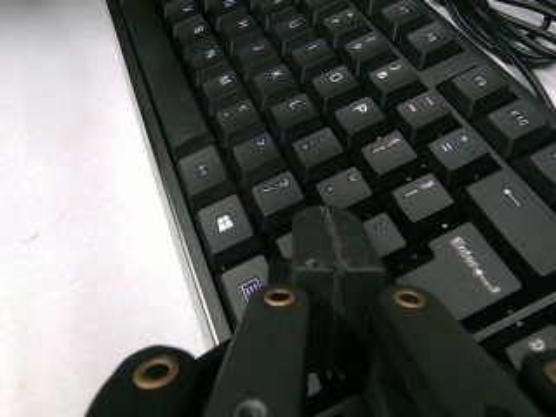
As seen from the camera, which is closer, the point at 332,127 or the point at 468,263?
the point at 468,263

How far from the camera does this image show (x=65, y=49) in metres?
0.22

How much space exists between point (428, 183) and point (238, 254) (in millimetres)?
62

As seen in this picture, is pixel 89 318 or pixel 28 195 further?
pixel 28 195

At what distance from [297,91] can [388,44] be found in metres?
0.04

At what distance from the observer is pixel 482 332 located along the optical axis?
0.10 m

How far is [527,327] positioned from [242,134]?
0.348 ft

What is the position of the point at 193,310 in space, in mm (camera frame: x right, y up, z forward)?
(-29, -35, 129)

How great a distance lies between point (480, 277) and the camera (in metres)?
0.10

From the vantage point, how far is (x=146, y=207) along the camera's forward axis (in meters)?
0.15

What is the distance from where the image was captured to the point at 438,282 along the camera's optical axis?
0.329 ft

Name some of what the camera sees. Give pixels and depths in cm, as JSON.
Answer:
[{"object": "keys", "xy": [334, 96], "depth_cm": 13.8}]

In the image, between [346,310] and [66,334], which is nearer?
[346,310]

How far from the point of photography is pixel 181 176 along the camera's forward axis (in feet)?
0.45

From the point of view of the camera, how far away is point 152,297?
0.13 m

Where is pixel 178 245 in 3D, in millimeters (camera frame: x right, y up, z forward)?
(-38, -14, 142)

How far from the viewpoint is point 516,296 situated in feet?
0.32

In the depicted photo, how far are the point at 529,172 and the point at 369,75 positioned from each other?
63mm
